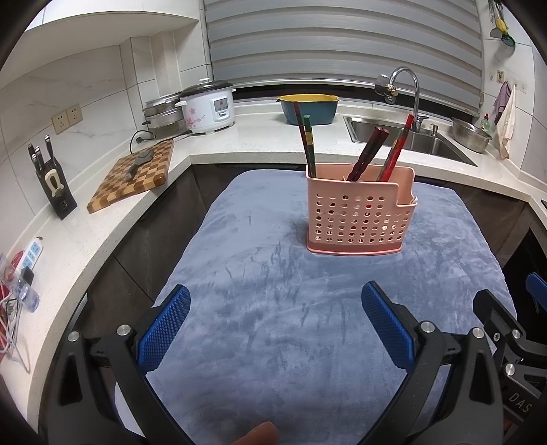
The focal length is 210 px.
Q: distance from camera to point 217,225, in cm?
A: 45.1 centimetres.
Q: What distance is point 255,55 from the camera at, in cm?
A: 87.6 centimetres.
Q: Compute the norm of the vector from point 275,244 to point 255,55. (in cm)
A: 106.8 centimetres.
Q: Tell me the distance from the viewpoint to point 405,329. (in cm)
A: 6.5 centimetres.
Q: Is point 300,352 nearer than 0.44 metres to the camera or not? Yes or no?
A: Yes.
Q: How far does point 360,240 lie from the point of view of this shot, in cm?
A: 33.6 centimetres.
